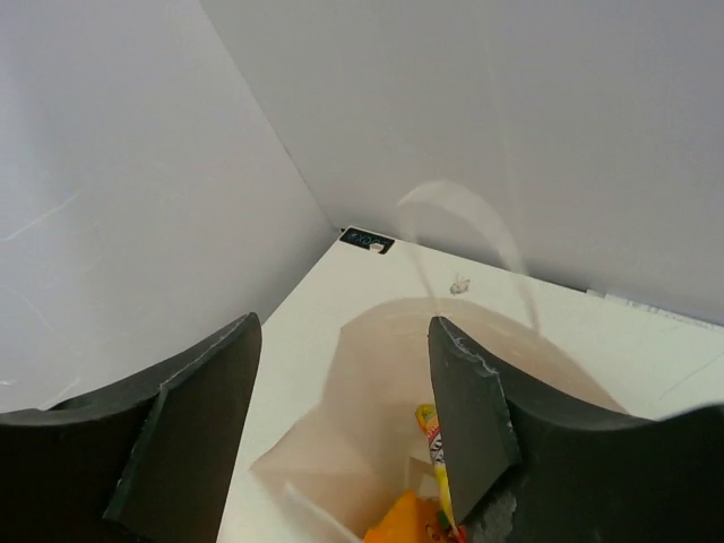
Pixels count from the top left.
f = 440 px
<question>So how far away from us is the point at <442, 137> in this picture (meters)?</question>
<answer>The depth is 0.52 m.</answer>
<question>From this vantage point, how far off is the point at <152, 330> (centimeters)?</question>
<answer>Maybe 65 cm.</answer>
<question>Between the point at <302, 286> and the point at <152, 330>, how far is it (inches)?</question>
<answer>Just about 10 in.</answer>
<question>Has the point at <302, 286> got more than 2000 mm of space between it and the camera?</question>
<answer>no</answer>
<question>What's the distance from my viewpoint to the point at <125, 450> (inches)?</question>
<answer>Maybe 3 in.</answer>
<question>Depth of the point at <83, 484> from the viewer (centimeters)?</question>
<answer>I'd estimate 6 cm.</answer>
